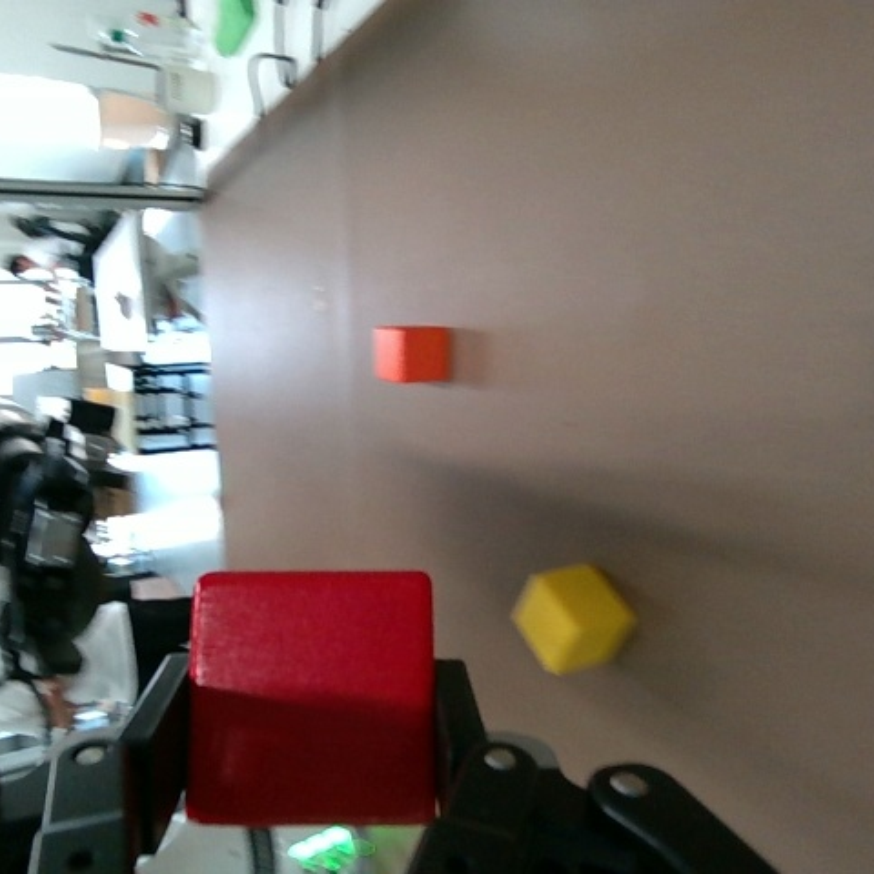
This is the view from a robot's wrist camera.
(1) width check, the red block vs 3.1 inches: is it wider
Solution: no
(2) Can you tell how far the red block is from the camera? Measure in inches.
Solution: 5.6 inches or so.
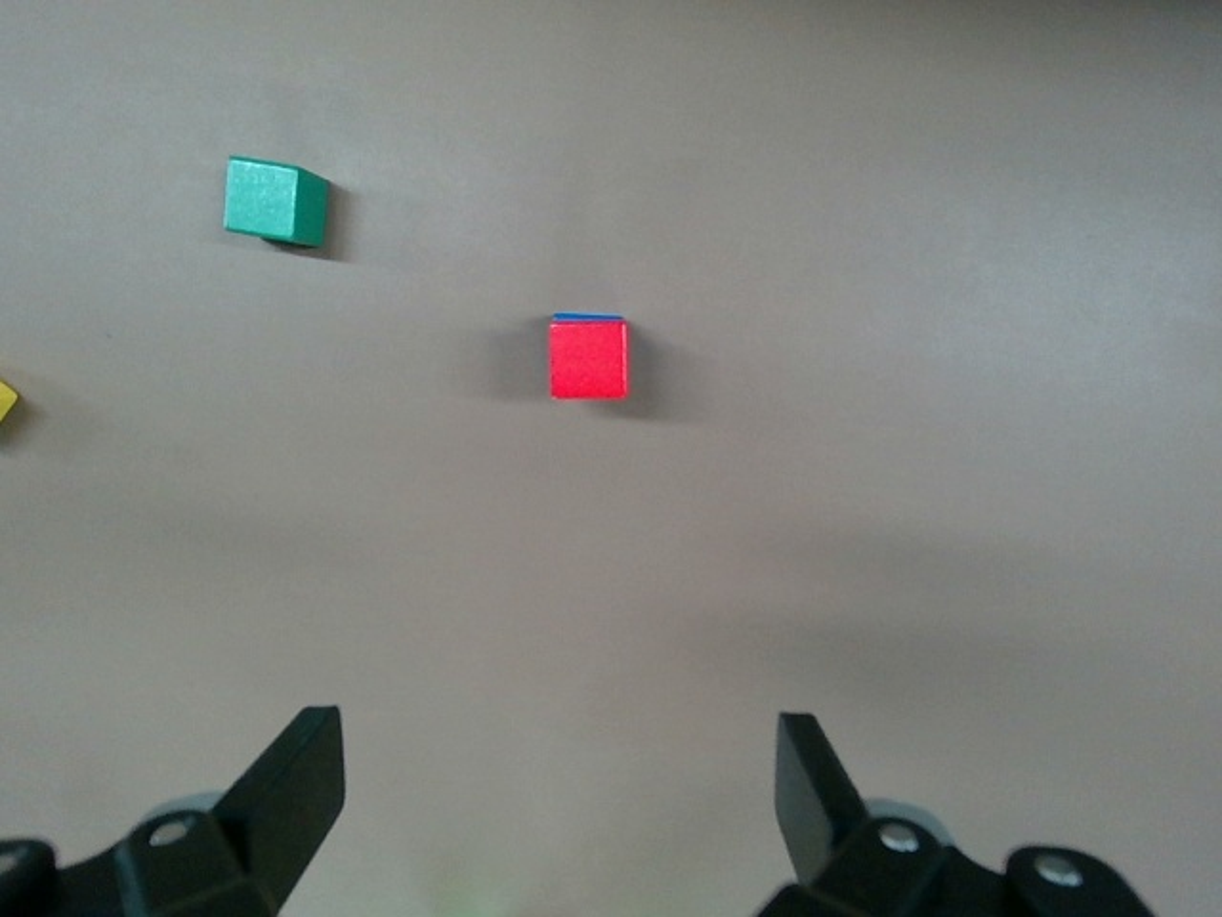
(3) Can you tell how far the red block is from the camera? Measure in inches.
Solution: 18.5 inches or so.
